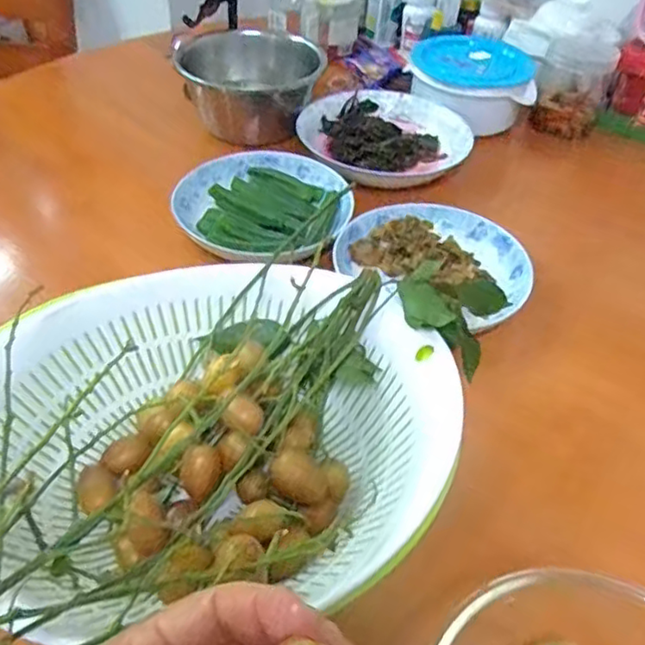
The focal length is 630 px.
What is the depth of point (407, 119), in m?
0.734
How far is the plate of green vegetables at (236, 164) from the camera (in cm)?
63.0
